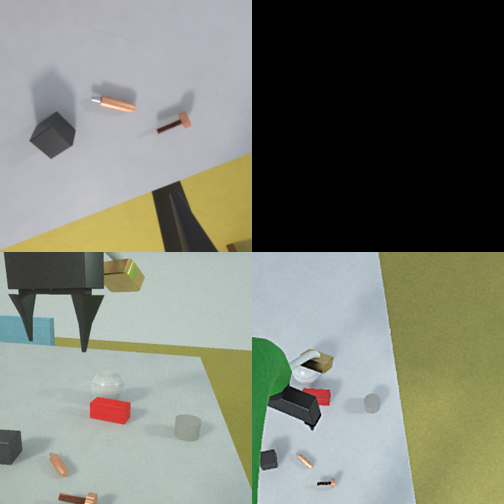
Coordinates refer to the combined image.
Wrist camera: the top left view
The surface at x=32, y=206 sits 34.0cm from the camera.
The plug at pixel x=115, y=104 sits 24.1cm from the camera.
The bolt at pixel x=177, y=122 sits 26.1cm from the camera.
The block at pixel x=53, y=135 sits 23.1cm from the camera.
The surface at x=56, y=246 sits 154.7cm from the camera.
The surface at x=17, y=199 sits 32.9cm from the camera.
